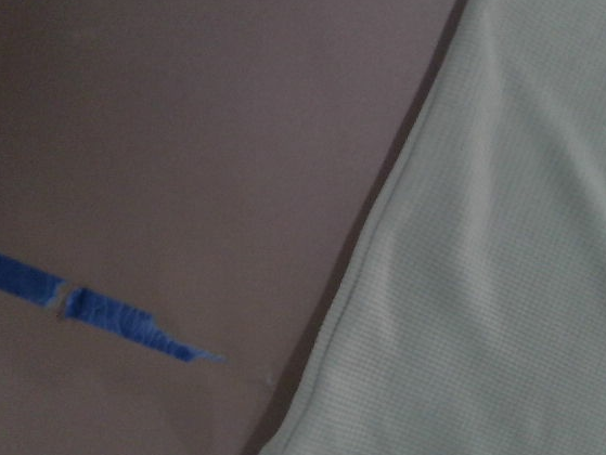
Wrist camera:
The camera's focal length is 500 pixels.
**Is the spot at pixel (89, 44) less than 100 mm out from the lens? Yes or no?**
no

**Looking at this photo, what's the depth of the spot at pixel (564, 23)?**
approximately 18.3 cm

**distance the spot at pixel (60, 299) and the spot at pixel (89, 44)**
approximately 7.8 cm

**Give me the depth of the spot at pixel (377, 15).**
approximately 17.1 cm

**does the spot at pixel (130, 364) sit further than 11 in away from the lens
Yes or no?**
no

